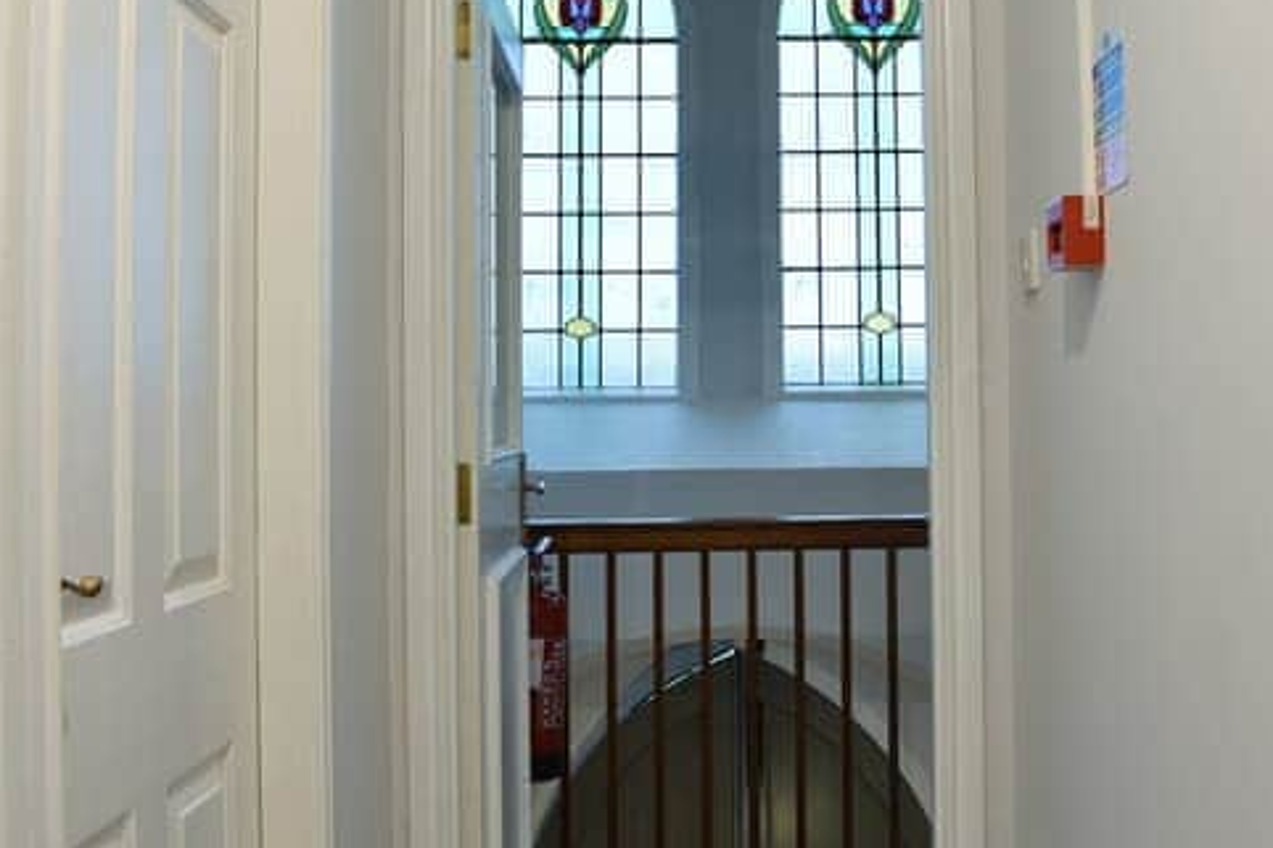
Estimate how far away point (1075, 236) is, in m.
1.812
